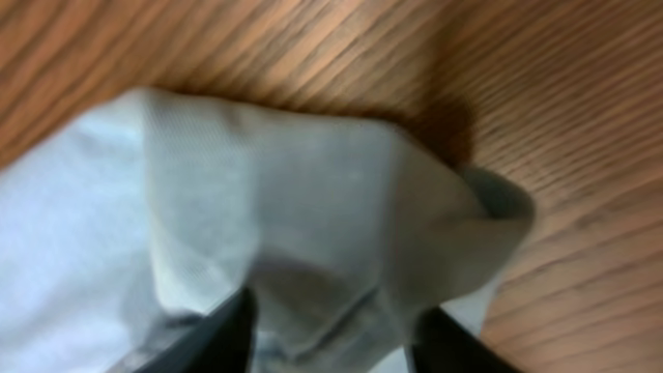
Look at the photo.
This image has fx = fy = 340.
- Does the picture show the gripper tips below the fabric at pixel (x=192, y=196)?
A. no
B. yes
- B
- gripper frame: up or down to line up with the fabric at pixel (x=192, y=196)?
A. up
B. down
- A
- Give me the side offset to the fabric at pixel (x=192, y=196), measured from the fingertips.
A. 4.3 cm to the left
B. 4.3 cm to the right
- A
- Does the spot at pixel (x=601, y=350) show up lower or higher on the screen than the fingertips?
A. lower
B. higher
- A
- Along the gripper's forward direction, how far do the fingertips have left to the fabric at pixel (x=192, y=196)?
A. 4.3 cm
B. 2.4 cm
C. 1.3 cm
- B
